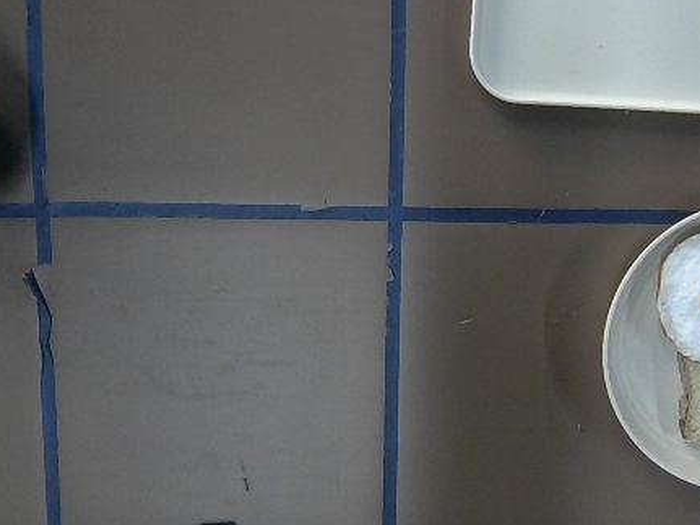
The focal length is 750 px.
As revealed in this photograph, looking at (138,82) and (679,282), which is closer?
(679,282)

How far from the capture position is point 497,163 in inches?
19.97

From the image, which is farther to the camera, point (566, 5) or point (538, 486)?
point (538, 486)

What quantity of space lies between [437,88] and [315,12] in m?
0.10

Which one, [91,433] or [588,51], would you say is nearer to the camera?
[588,51]

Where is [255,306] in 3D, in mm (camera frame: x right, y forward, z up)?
(-65, 529, -31)

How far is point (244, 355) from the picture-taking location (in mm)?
533

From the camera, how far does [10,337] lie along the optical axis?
542 mm

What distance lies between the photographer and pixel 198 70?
20.23 inches

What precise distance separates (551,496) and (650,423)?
0.289 feet

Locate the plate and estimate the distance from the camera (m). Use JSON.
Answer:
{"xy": [643, 384], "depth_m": 0.509}

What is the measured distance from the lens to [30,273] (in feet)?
1.76

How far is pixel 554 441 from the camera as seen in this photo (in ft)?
1.73

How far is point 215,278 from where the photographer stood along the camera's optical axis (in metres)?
0.53

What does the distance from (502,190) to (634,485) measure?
23.2 centimetres

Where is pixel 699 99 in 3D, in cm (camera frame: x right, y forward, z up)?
(23.4, 49.2, 10.9)

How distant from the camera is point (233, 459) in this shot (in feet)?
1.78

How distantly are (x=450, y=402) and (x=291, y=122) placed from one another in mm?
223
